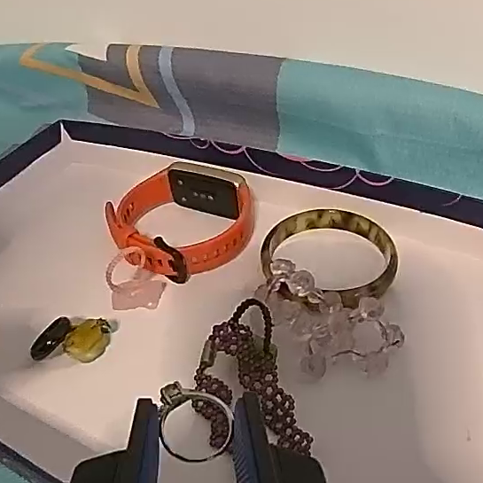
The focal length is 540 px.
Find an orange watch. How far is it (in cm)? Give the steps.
Pixel: (222, 193)
Opposite edges: (135, 247), (248, 187)
Apparent size = √((248 − 135)² + (247 − 187)²) = 128 px
True size ≈ 6.1 cm
Depth = focal length × true size ÷ apparent size = 540 × 6.1 ÷ 128 = 25.7 cm
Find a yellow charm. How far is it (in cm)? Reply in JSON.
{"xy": [89, 338], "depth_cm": 21.5}
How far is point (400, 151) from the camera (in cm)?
29.7
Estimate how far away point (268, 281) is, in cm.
22.4
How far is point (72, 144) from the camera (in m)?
0.330
